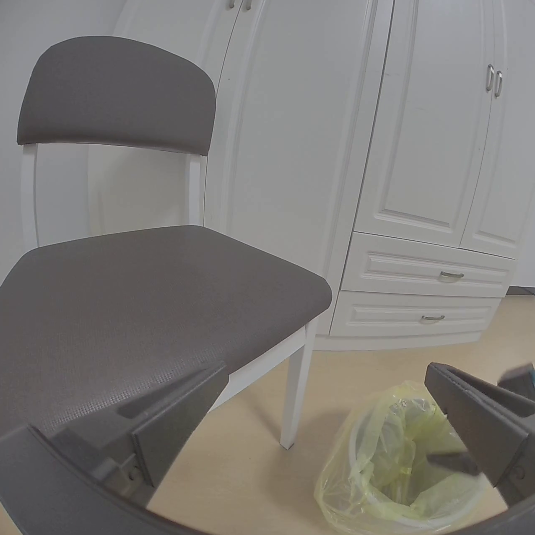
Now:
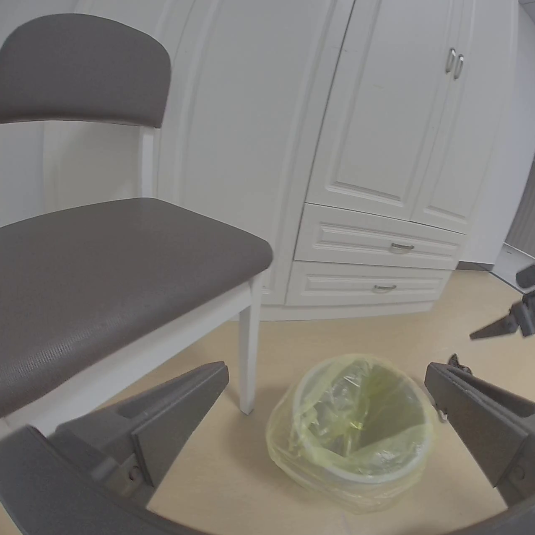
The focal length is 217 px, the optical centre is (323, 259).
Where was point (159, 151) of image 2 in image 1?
[206, 178]
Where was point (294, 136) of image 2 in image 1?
[341, 164]
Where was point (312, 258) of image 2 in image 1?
[359, 287]
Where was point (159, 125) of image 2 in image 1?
[205, 153]
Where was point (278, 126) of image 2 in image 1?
[325, 154]
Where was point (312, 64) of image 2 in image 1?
[357, 90]
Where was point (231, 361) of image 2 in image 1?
[271, 391]
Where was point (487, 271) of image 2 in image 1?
[533, 295]
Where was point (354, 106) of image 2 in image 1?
[400, 131]
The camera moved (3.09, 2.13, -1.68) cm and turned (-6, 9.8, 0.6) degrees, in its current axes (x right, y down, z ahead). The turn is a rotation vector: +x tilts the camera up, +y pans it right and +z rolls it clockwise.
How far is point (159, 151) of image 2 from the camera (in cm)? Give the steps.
Same point in image 1: (206, 178)
Lens distortion: too large to triangulate
Estimated depth: about 41.8 cm
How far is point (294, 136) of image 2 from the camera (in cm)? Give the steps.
Same point in image 1: (341, 164)
Lens distortion: too large to triangulate
Estimated depth: about 51.2 cm
